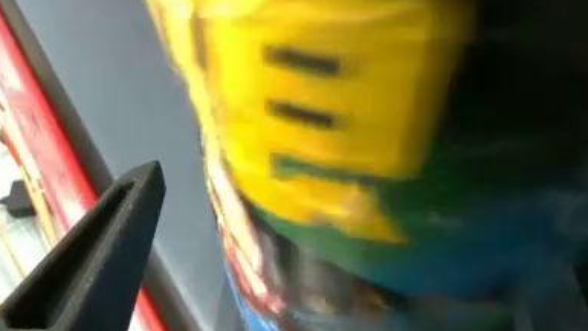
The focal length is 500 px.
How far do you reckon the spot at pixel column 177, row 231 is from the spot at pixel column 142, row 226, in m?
Around 0.076 m.

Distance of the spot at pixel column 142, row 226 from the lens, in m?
The camera is 0.107 m from the spot at pixel column 142, row 226.

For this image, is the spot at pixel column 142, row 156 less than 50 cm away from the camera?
yes

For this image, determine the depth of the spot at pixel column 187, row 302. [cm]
16.5 cm or so.

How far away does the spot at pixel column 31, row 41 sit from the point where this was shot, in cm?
About 25.3 cm from the camera.

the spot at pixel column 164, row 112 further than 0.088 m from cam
yes

